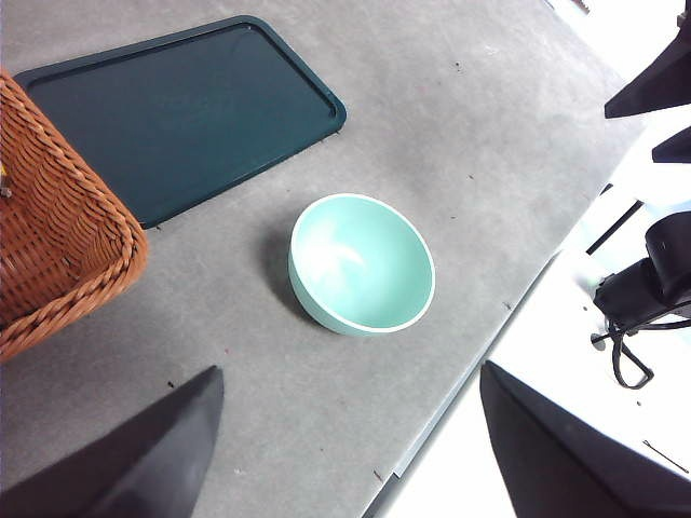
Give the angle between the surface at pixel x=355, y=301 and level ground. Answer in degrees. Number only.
17

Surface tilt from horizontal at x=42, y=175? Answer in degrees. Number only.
67

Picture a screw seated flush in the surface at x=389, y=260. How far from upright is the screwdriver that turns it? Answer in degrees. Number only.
54

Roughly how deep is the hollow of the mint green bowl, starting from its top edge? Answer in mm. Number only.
56

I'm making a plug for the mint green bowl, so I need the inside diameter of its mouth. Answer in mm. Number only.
114

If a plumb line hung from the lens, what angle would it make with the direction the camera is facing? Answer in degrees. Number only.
37

